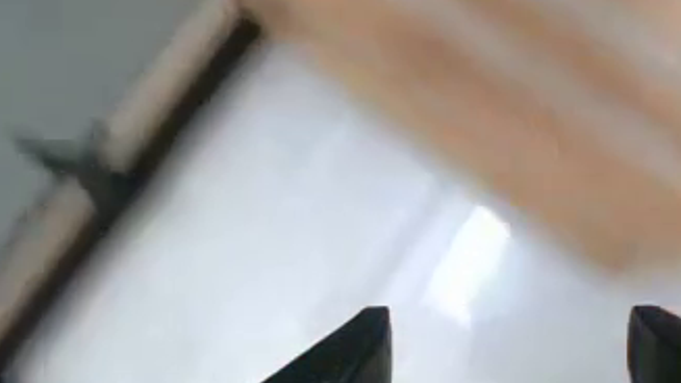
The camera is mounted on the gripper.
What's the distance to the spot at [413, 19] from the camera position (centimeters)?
The spot at [413, 19] sits about 23.3 cm away.
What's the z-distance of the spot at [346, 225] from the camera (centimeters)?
Roughly 41.2 cm from the viewpoint.
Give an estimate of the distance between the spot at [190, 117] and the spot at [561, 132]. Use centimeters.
The distance is about 29.8 cm.
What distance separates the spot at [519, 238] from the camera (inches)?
I'd estimate 14.9 in.
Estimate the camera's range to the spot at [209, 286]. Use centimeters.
43.0 cm or so.
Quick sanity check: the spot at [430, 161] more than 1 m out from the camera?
no
